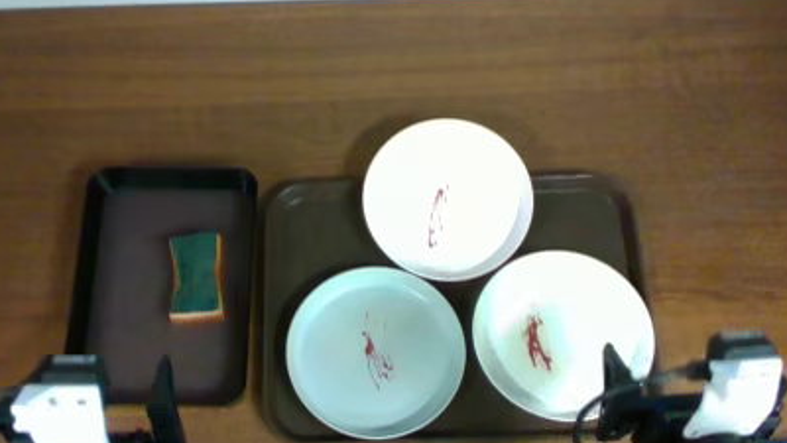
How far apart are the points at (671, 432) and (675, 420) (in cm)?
1.2
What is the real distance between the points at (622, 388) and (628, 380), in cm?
1.3
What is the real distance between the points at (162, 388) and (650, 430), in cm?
38.0
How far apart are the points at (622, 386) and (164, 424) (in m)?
0.36
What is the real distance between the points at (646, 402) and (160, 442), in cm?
38.2
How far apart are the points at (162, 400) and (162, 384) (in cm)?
2.2
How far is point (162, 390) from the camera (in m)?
0.72
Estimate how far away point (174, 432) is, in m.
0.71
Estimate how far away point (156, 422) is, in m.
0.71
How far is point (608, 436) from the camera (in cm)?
71.1
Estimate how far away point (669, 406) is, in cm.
67.8
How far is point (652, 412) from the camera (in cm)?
67.4
